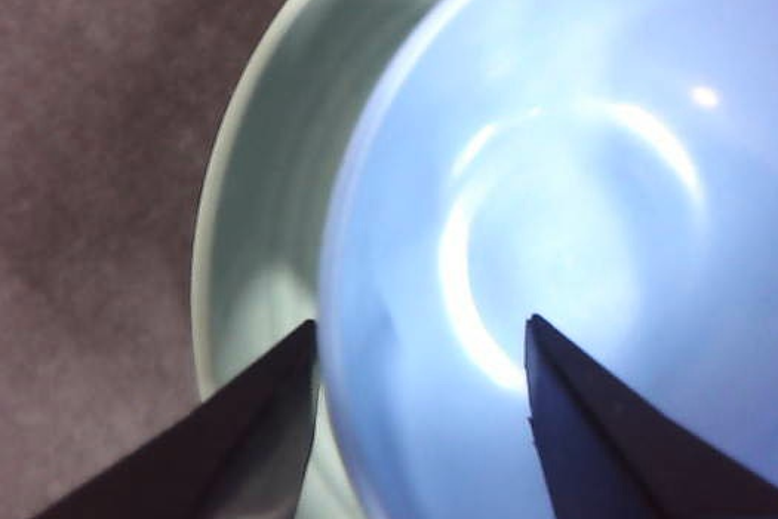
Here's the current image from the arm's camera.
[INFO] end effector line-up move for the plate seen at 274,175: Left 33mm; up 21mm.
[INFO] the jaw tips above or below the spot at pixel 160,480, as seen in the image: Above.
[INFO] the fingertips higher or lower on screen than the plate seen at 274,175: Lower.
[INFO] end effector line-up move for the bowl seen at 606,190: Right 44mm; up 9mm.
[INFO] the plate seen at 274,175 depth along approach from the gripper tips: 30mm.
